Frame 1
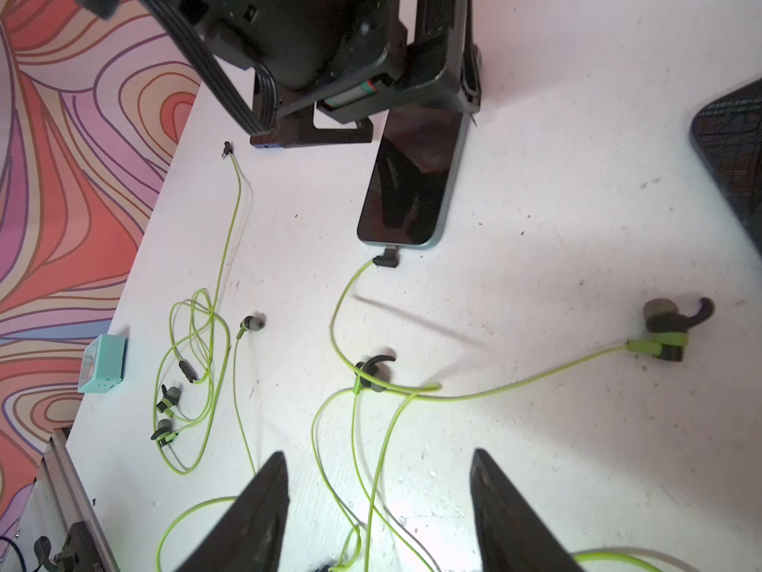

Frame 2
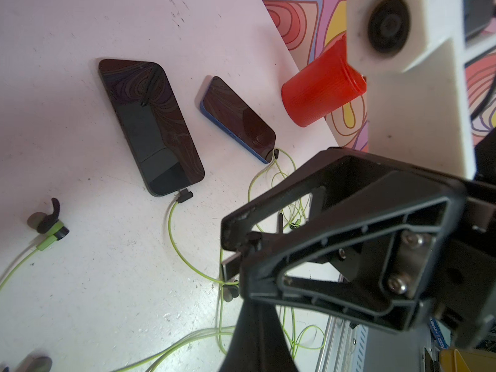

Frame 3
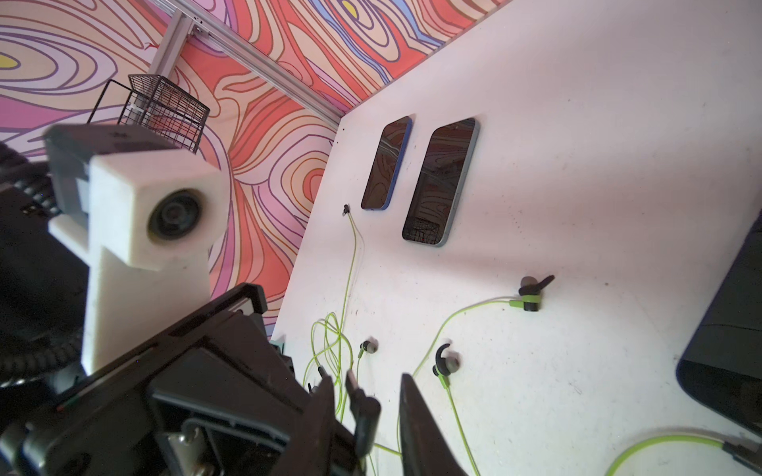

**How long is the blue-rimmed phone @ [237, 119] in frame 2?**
around 0.144 meters

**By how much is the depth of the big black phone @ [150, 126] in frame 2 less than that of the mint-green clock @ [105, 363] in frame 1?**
0.181 meters

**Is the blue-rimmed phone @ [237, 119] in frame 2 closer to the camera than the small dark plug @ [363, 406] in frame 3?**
no

